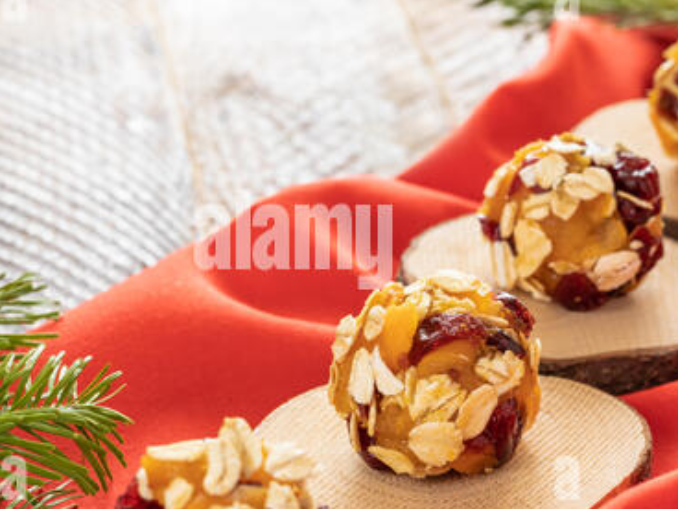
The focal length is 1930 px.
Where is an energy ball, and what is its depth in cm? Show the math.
Position in the image: (222, 480)
Edge pixels: (129, 485), (308, 474)
Apparent size = √((308 − 129)² + (485 − 474)²) = 179 px
Real size ≈ 3.0 cm
Distance = focal length × real size ÷ apparent size = 1930 × 3.0 ÷ 179 = 32.3 cm
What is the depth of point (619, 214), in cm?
41.4
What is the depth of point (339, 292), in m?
0.44
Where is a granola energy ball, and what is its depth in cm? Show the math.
Position in the image: (437, 377)
Edge pixels: (334, 406), (538, 343)
Apparent size = √((538 − 334)² + (406 − 343)²) = 214 px
Real size ≈ 4.0 cm
Distance = focal length × real size ÷ apparent size = 1930 × 4.0 ÷ 214 = 36.1 cm
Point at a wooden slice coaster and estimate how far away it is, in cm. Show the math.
Position in the image: (522, 487)
Edge pixels: (268, 439), (647, 458)
Apparent size = √((647 − 268)² + (458 − 439)²) = 379 px
Real size ≈ 7.2 cm
Distance = focal length × real size ÷ apparent size = 1930 × 7.2 ÷ 379 = 36.7 cm
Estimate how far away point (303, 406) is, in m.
0.39
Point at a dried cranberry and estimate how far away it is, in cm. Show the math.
Position in the image: (444, 332)
Edge pixels: (411, 345), (481, 321)
Apparent size = √((481 − 411)² + (345 − 321)²) = 74 px
Real size ≈ 1.4 cm
Distance = focal length × real size ÷ apparent size = 1930 × 1.4 ÷ 74 = 36.5 cm
